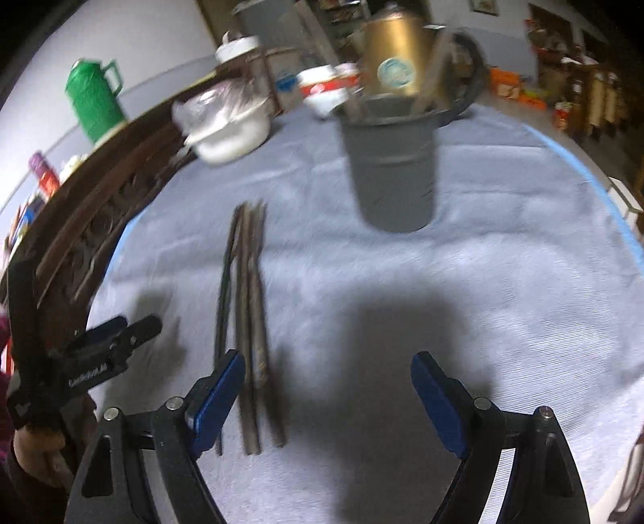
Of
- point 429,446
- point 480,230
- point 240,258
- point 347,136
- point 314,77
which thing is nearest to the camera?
point 429,446

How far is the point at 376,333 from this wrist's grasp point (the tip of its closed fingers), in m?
0.041

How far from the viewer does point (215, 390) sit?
0.251 feet

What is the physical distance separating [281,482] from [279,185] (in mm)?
307

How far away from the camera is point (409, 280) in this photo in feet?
0.556

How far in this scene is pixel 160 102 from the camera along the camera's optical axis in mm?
392

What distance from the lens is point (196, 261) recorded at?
249 mm

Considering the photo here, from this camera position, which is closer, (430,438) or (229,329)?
(430,438)

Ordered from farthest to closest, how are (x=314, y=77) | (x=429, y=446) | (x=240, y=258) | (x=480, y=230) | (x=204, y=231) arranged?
(x=314, y=77)
(x=204, y=231)
(x=240, y=258)
(x=480, y=230)
(x=429, y=446)

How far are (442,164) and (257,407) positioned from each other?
304 mm

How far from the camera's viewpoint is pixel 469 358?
0.128m

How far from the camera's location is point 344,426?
126mm

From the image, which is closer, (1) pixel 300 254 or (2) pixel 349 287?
(2) pixel 349 287

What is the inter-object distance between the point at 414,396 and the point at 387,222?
0.132m

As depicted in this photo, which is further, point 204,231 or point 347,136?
point 204,231

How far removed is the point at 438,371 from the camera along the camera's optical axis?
0.086 meters

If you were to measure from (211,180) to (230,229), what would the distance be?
0.675 ft

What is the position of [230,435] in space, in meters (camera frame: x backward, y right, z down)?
(-0.135, -0.064, 0.102)

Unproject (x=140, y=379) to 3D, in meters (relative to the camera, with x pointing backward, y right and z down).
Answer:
(-0.177, -0.179, 0.092)

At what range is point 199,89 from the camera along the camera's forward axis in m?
0.485

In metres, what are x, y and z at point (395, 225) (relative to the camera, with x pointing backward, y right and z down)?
(-0.191, 0.056, -0.047)

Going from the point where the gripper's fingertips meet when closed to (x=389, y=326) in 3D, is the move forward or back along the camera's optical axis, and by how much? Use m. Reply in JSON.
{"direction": "forward", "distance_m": 0.026}

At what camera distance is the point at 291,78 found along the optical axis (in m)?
1.563

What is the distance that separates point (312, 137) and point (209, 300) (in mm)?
324

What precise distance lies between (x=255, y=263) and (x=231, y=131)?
0.299 meters

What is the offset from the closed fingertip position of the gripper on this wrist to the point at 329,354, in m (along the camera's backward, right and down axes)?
(-0.025, 0.002, 0.009)

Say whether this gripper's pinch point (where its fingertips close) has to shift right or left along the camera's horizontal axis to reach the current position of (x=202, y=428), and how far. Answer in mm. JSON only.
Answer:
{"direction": "left", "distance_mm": 40}
